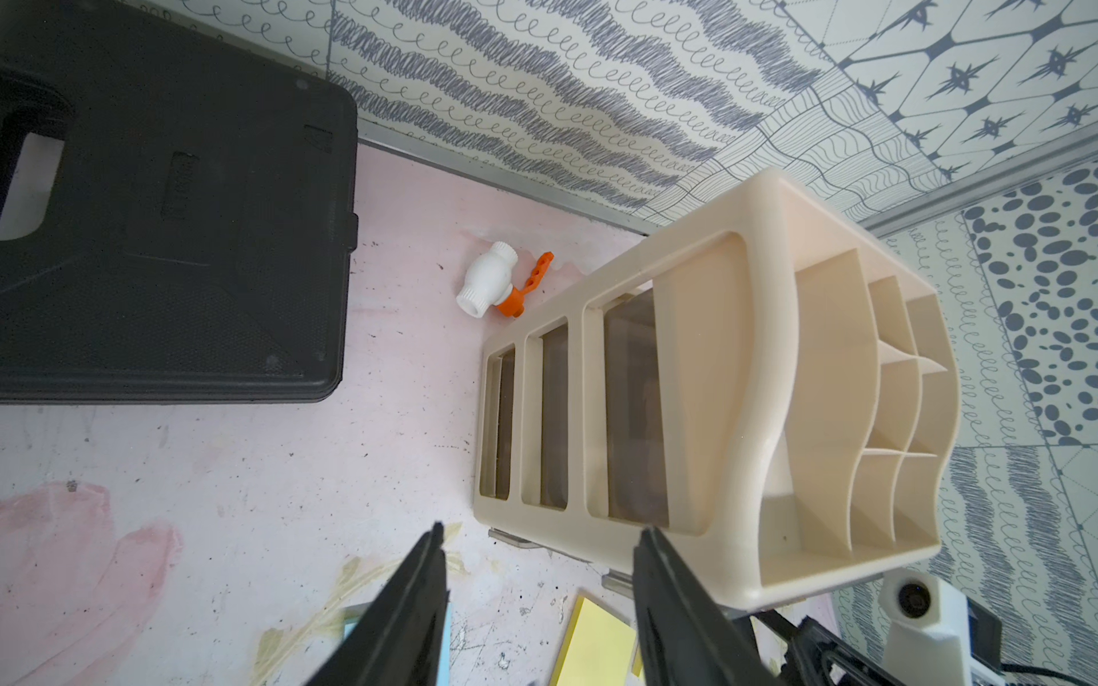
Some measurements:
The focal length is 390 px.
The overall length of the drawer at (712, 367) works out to 13.9in.
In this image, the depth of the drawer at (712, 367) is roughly 6.5in.
